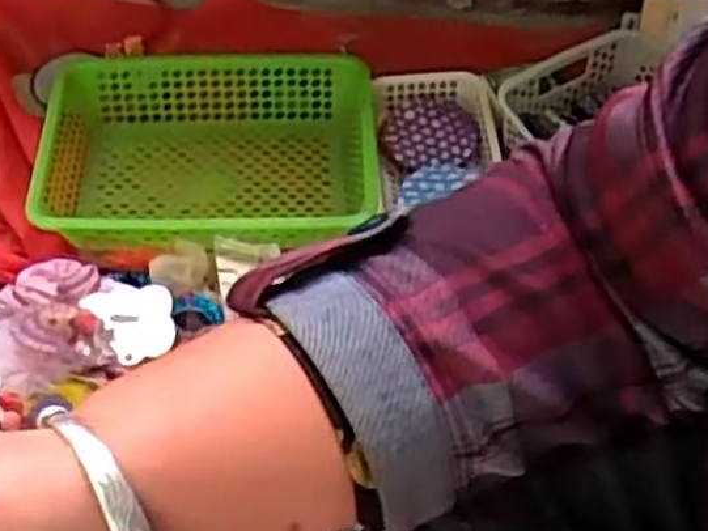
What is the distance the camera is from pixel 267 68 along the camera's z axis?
1.059 meters

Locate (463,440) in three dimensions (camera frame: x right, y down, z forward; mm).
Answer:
(35, 56, 322)

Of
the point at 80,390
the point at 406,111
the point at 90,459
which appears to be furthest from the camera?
the point at 406,111

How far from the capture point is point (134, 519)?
0.874 feet

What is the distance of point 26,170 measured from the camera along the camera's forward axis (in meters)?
1.054

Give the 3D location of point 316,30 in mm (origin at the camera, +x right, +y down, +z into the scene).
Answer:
(-47, -284, 1199)

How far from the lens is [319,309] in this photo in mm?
313

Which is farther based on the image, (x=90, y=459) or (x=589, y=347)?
(x=589, y=347)

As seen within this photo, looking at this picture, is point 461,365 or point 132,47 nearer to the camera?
point 461,365

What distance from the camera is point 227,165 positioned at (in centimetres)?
106.5

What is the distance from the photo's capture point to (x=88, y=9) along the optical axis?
1.192m

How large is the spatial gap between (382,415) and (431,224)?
75 millimetres

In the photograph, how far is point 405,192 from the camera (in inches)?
39.42

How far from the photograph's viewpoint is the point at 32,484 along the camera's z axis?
0.263m

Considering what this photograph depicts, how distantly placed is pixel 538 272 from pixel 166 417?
5.20 inches

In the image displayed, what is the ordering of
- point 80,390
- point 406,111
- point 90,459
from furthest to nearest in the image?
point 406,111 → point 80,390 → point 90,459

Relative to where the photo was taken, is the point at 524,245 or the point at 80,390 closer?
the point at 524,245

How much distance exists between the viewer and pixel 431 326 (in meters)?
0.316

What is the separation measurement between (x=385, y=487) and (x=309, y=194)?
745mm

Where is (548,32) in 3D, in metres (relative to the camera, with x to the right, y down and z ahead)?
(0.233, -0.281, 1.205)

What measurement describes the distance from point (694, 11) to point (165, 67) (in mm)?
557

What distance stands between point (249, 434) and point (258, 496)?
0.020m

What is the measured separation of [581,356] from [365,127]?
2.281 feet
